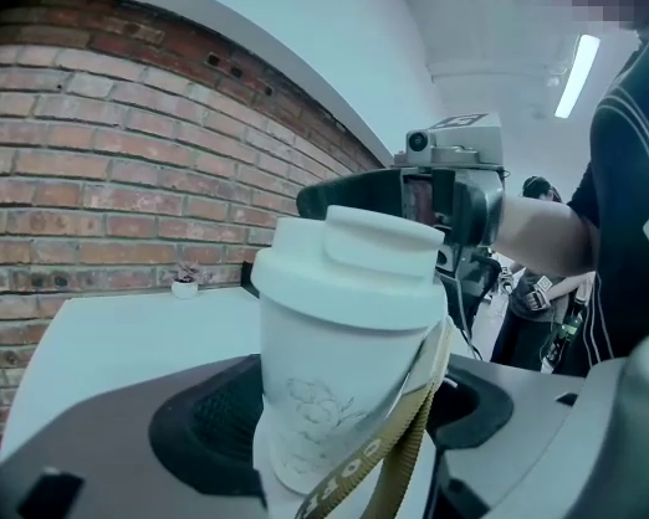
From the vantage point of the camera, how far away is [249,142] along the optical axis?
47.4 centimetres

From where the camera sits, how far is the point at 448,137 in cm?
12.0

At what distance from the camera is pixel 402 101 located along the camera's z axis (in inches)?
33.87

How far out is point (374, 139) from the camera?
2.462 feet

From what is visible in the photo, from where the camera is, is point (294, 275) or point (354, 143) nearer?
point (294, 275)

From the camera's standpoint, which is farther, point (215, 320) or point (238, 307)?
point (238, 307)

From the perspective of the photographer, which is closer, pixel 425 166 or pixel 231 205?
pixel 425 166

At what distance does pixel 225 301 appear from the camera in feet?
1.40

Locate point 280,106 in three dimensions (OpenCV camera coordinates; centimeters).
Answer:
(-14.8, -49.9, 50.9)

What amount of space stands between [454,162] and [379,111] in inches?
33.51

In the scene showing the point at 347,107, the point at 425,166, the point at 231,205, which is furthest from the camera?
the point at 347,107

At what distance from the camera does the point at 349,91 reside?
1.768ft

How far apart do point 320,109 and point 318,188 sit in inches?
28.65

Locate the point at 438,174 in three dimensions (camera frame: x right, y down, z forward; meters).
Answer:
(0.077, -0.059, 0.109)

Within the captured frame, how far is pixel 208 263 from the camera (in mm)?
462

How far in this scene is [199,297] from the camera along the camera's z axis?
410 millimetres

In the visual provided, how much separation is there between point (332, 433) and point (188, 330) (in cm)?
32.7

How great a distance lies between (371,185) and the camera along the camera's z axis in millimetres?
146

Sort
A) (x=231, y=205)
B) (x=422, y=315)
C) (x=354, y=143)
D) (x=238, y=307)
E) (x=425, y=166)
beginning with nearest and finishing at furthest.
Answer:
(x=422, y=315)
(x=425, y=166)
(x=238, y=307)
(x=231, y=205)
(x=354, y=143)

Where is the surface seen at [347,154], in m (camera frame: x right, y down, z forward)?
(0.104, -0.495, 0.814)

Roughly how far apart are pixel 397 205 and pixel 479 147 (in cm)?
8.0

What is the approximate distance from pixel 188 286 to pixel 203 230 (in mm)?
150

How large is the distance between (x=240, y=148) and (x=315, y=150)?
0.30 m
